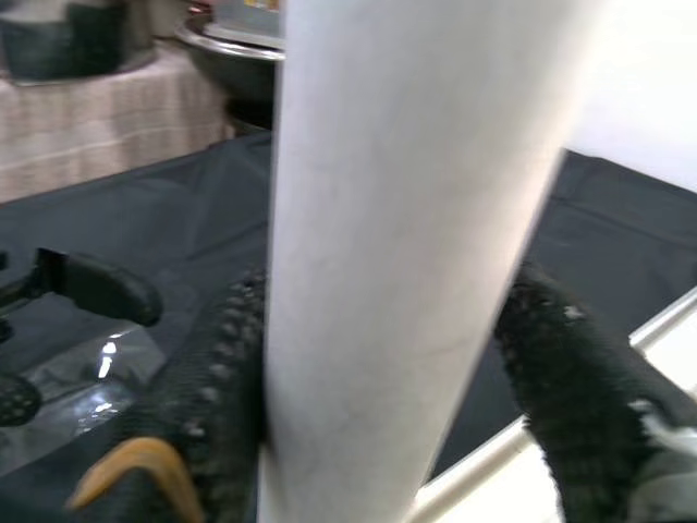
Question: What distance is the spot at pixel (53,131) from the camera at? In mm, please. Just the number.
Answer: 610

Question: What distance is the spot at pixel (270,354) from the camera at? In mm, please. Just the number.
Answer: 67

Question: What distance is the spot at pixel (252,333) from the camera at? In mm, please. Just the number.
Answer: 69

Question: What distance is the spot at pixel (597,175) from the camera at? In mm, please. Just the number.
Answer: 602

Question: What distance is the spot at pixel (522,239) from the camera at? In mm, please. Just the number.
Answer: 59

